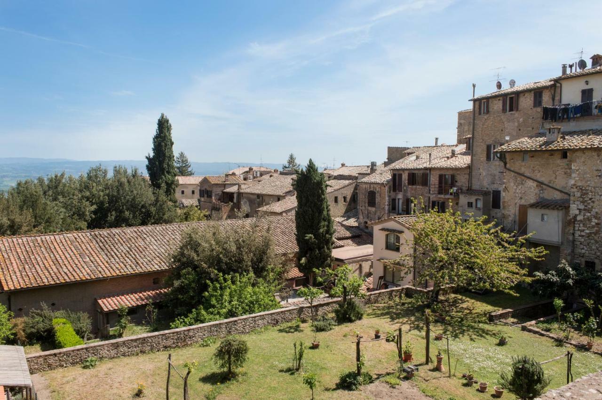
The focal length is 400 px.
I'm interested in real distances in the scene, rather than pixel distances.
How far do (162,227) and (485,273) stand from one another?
2109 centimetres

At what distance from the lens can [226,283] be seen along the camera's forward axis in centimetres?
2123

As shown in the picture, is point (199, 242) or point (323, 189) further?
point (323, 189)

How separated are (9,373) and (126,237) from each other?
1587cm

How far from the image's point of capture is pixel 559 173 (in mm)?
24625

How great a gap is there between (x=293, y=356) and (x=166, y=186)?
4500 cm

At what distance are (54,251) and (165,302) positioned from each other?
24.3 feet

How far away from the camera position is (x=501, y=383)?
1280 cm

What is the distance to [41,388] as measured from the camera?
13.3m

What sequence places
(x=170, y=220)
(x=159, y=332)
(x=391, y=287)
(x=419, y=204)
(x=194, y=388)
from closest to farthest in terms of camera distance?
(x=194, y=388) → (x=159, y=332) → (x=391, y=287) → (x=419, y=204) → (x=170, y=220)

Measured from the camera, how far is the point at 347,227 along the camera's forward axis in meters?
38.6

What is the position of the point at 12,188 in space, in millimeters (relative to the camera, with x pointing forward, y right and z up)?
(42219, -30179, 1156)

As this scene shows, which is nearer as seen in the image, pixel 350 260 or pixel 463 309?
pixel 463 309

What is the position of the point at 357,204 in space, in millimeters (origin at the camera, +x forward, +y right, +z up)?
(46344, 6453, -567)

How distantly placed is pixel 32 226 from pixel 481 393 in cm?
3640

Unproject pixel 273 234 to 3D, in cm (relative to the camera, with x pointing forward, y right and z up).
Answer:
(3073, -213, -260)

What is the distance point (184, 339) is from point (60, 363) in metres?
4.60

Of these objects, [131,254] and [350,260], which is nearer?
[131,254]

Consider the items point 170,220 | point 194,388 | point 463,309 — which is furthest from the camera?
point 170,220

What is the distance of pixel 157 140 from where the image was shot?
58.0 metres

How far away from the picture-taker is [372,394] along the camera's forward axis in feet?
42.2

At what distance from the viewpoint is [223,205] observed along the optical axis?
185 feet

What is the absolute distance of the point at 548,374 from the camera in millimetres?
13789
